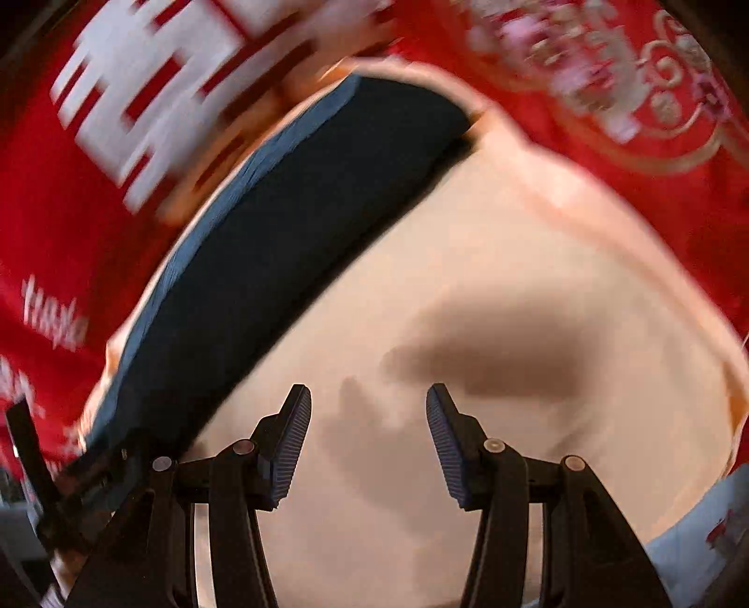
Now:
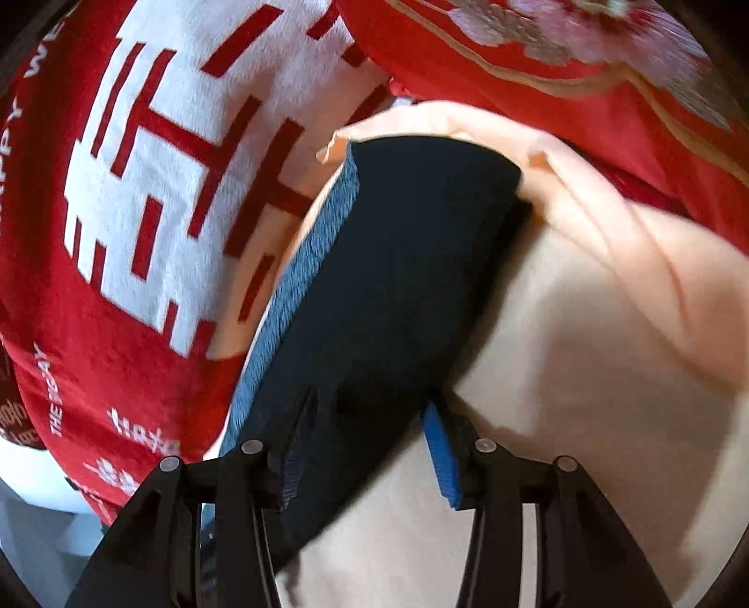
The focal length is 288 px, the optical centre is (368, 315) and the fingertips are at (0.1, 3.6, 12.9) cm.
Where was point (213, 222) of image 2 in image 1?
[221, 91]
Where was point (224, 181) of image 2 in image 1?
[247, 63]
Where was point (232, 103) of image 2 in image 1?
[284, 10]
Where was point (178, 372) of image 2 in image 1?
[119, 232]
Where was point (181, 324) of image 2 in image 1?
[145, 179]
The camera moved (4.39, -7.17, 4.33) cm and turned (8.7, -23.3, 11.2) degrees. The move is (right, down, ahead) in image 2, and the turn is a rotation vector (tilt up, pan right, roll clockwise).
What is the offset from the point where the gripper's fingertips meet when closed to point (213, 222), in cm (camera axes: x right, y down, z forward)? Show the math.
Match in image 1: (221, 91)
Lens distortion: too large to triangulate
Depth ~ 19.8 cm
Right of the camera ~ -12.4 cm
Down from the camera ~ -7.5 cm
Offset = (right, down, depth) - fingertips = (-12.4, -7.5, 19.8) - (0.1, 3.6, 12.9) = (-12.5, -11.1, 6.9) cm
If I closed now, would that point be between the fingertips? no
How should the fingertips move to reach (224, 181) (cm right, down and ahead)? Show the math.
Match in image 1: (247, 63)
Lens distortion: too large to triangulate
Depth ~ 18.4 cm
Right of the camera ~ -11.1 cm
Down from the camera ~ -10.4 cm
Offset = (right, down, depth) - fingertips = (-11.1, -10.4, 18.4) - (0.1, 3.6, 12.9) = (-11.2, -14.0, 5.5) cm
If I closed now, would that point be between the fingertips? no
